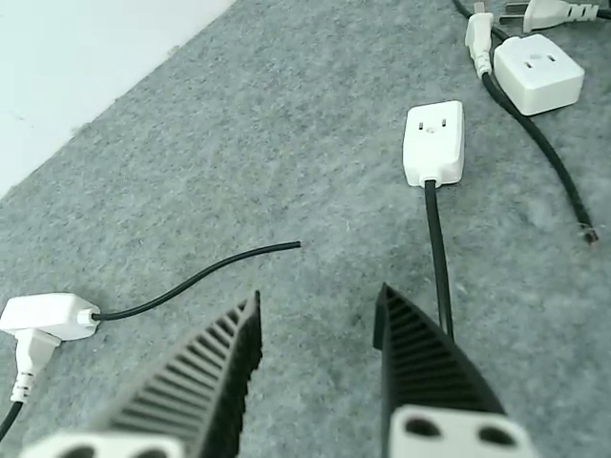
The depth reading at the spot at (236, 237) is 27 cm.
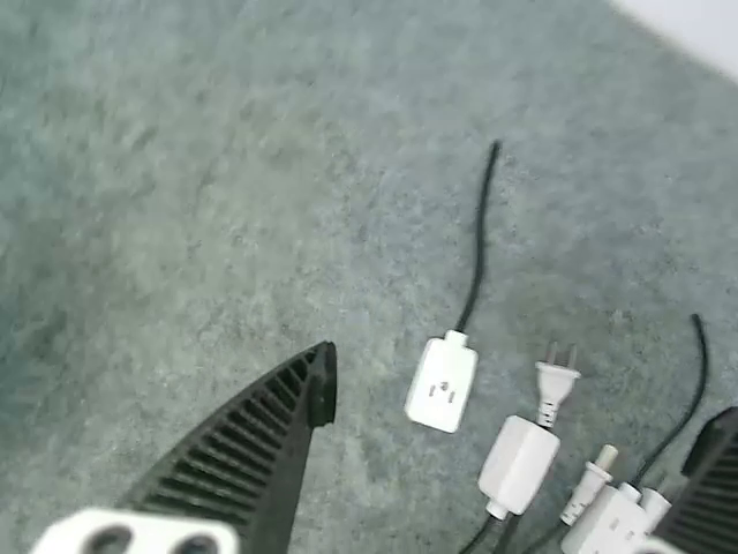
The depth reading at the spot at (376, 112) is 34 cm.
